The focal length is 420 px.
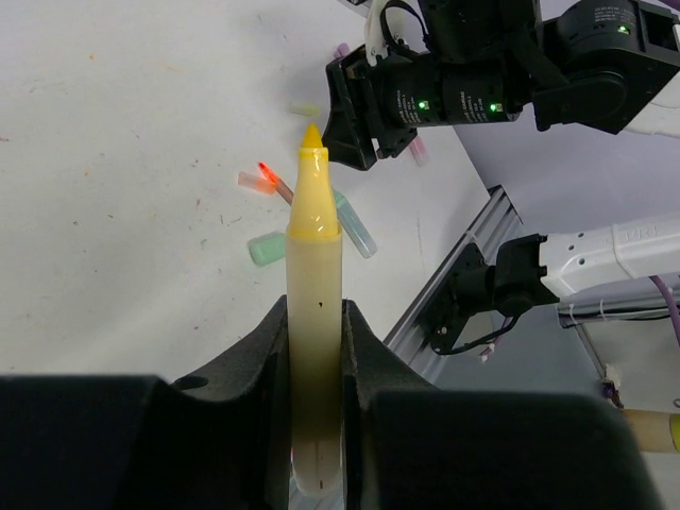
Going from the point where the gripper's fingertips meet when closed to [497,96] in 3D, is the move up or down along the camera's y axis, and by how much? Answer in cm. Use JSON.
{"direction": "up", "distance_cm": 13.6}

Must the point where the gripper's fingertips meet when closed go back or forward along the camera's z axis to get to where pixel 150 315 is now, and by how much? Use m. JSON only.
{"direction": "forward", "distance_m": 0.193}

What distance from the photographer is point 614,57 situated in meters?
0.26

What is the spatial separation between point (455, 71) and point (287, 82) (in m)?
0.25

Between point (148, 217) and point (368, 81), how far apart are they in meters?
0.22

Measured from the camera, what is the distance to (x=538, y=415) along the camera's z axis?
0.03 m

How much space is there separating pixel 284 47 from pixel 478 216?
0.42 meters

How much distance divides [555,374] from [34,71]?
87.0cm

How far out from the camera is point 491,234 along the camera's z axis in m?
0.73

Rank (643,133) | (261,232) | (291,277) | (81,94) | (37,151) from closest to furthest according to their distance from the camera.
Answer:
(291,277), (643,133), (37,151), (81,94), (261,232)

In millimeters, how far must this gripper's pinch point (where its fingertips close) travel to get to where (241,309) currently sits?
263

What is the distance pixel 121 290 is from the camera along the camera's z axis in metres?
0.33

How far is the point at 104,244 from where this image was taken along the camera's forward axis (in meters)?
0.33

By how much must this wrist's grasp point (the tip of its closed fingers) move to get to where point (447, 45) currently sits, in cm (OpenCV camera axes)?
(8.2, -16.5, 13.7)

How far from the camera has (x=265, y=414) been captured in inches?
2.96

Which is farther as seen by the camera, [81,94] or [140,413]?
[81,94]

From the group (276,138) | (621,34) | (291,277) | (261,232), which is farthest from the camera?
(276,138)

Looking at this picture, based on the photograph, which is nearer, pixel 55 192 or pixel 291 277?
pixel 291 277

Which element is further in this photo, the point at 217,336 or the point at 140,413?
the point at 217,336

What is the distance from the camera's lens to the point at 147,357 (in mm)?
333

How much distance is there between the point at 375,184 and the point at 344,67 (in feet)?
0.76

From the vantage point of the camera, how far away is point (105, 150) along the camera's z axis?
0.35 meters

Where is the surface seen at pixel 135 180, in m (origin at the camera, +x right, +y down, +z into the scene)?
(-0.176, -0.067, 0.359)

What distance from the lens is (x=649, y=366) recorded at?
0.93m

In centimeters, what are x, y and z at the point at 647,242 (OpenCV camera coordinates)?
(31.4, -1.5, 41.7)

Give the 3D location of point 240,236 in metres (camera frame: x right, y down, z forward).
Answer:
(-0.097, -0.021, 0.413)

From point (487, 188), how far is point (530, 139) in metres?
0.13
